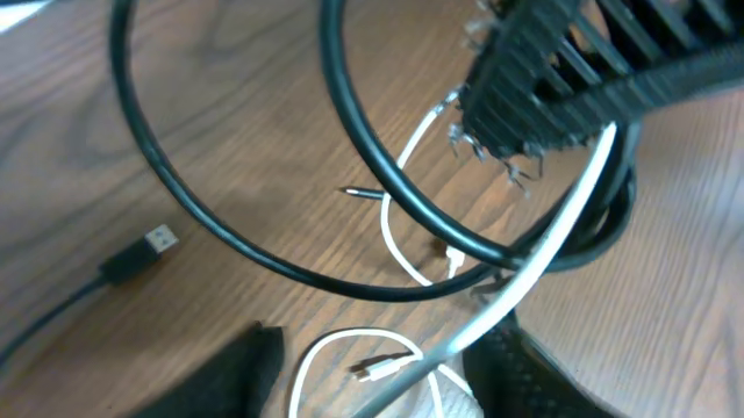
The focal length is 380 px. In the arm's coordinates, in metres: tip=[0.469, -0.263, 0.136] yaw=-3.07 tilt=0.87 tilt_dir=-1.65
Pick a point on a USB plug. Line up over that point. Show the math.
USB plug: at (147, 251)
Spot straight below the gripper: (330, 356)
Error right in the image ~ -0.108 m
Error up in the image ~ 0.054 m
Image right, in the arm's axes = (cos(yaw), sin(yaw)) = (cos(-3.07), sin(-3.07)) = (-0.997, -0.072)
Image up, in the arm's axes = (-sin(yaw), cos(yaw)) = (0.072, -0.997)
Move = error right * image right + error up * image up = -0.108 * (-0.997, -0.072) + 0.054 * (0.072, -0.997) = (0.112, -0.046) m
Target = tip + move = (0.469, -0.263) + (0.112, -0.046) = (0.581, -0.309) m
Distance to move = sqrt(0.112**2 + (-0.046)**2) = 0.121 m
Lined up to begin with (within 0.02 m)? 0.121 >= 0.02, so no
